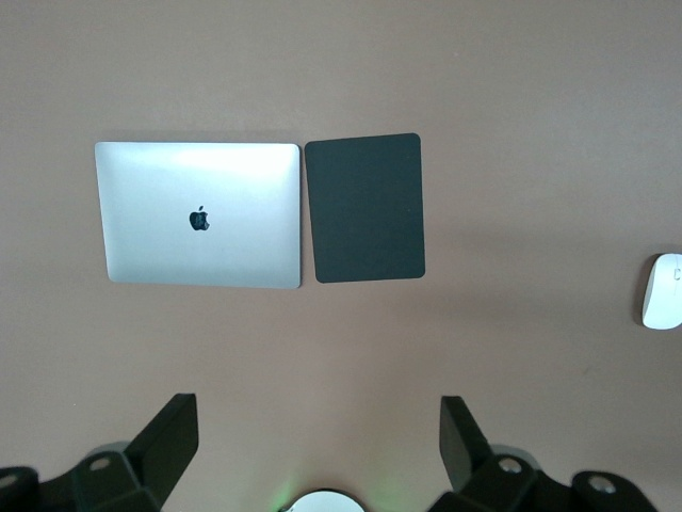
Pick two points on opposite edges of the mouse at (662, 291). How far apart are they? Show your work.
Physical span ≈ 10.9 cm
Edges: (662, 255), (662, 329)
Span in the image = 329 − 255 = 74 px
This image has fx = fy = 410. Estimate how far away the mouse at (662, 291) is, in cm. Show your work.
Distance = focal length × physical span / span in the image = 410 × 10.9 / 74 = 60.4 cm
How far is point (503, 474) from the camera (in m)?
0.101
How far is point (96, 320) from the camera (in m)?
0.666
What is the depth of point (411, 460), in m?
0.684
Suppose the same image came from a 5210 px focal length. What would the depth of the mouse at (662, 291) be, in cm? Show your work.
Distance = focal length × physical span / span in the image = 5210 × 10.9 / 74 = 767.4 cm
